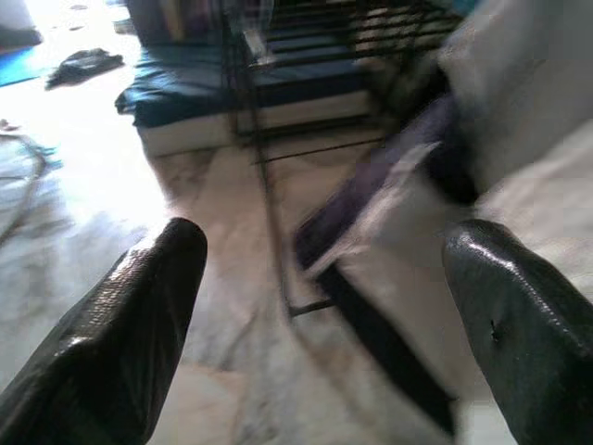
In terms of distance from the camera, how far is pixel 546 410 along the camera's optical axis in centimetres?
6.2

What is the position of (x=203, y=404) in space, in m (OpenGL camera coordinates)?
(-0.198, -0.359, -0.751)

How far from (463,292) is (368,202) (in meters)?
0.138

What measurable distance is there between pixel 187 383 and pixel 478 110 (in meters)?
0.787

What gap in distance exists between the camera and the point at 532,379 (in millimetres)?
65

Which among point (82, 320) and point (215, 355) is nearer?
point (82, 320)

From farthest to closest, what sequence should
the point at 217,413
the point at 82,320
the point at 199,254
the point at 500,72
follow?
the point at 217,413, the point at 500,72, the point at 199,254, the point at 82,320

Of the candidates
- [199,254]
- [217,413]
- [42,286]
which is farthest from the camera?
[42,286]

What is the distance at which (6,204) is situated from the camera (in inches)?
45.98

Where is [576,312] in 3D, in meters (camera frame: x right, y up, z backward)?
(0.044, -0.014, -0.061)

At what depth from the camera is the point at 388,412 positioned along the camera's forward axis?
0.750 m

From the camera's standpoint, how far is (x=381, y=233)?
0.215 m

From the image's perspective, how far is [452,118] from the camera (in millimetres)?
176

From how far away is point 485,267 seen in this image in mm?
80

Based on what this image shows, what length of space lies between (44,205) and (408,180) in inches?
51.61

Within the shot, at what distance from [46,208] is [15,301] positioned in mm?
357

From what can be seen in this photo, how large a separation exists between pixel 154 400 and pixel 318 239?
0.718 feet

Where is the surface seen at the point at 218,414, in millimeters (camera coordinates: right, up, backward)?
(-166, -373, -738)

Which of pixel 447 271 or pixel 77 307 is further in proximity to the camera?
pixel 447 271

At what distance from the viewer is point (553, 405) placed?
0.061 metres

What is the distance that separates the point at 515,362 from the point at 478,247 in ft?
0.084

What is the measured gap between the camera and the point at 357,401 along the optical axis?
76.0cm

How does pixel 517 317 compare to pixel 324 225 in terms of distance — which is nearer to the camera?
pixel 517 317
